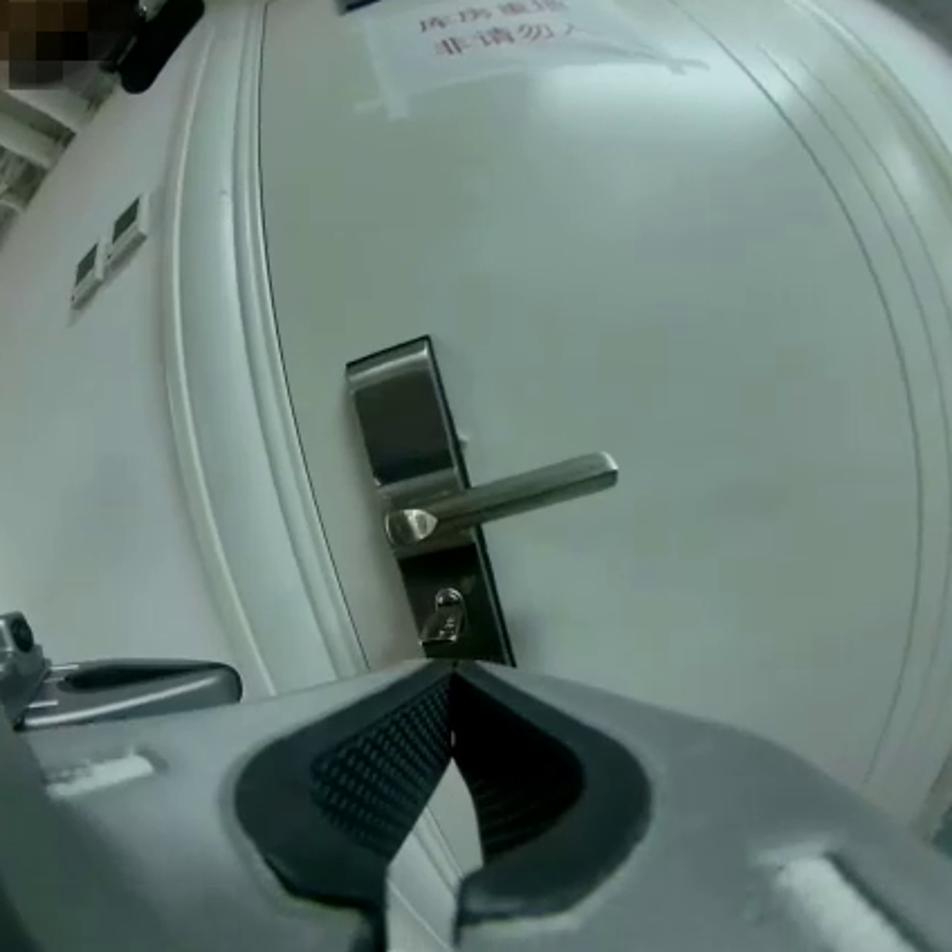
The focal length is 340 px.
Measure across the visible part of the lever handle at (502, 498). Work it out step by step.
True span ≈ 12.9 cm
Endpoints: (386, 532), (615, 467)
Apparent span = √((615 − 386)² + (532 − 467)²) = 238 px
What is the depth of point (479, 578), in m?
0.239
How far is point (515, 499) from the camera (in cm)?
17.4
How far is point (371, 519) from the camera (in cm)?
26.0
